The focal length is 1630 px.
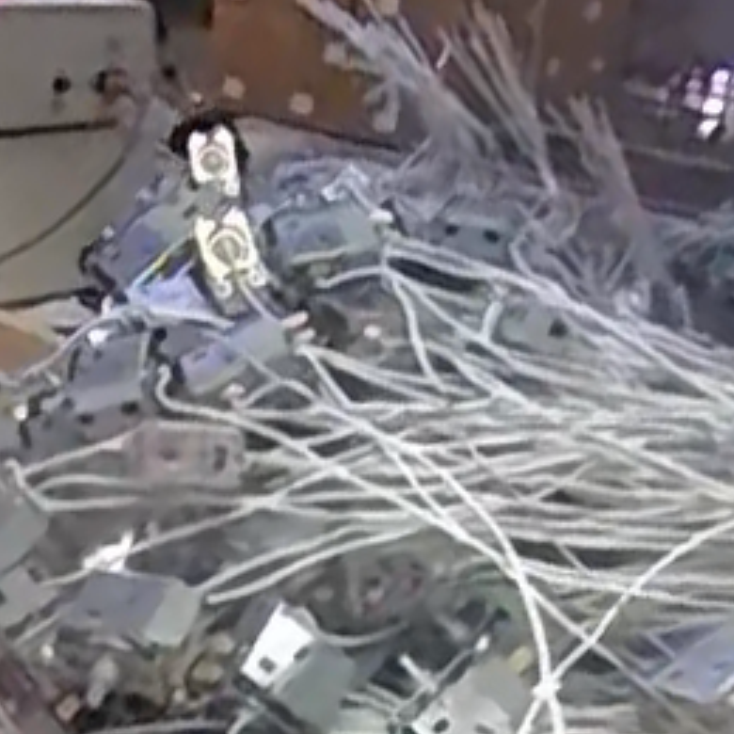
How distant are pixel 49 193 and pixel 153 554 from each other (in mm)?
916

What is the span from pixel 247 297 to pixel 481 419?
0.119 m

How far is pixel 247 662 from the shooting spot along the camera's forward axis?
59.3 centimetres

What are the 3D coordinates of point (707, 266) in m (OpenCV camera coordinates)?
(0.411, -0.119, 2.016)

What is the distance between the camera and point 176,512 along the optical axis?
2.080 feet

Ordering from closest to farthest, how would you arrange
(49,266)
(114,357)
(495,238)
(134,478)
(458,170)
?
1. (134,478)
2. (114,357)
3. (495,238)
4. (49,266)
5. (458,170)

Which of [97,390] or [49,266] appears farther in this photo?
[49,266]

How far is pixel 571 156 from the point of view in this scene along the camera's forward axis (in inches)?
71.09

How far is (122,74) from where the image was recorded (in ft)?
5.217

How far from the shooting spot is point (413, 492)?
0.602m

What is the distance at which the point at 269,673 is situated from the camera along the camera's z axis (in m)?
0.593

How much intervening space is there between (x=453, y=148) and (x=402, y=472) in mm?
1203

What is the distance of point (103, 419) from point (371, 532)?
0.415 feet

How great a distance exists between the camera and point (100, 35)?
1550 mm

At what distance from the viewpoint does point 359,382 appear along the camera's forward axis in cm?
65.4

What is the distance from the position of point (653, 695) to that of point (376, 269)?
0.796 ft

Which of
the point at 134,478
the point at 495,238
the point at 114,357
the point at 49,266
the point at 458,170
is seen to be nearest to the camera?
the point at 134,478

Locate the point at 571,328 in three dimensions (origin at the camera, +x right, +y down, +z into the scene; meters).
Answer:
(0.089, -0.016, 0.723)

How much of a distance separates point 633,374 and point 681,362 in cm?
2.0

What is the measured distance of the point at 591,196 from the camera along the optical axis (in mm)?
1766

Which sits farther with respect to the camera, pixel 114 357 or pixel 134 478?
pixel 114 357

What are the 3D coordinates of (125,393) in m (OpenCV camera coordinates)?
(-0.097, 0.011, 0.653)

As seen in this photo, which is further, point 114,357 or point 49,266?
point 49,266
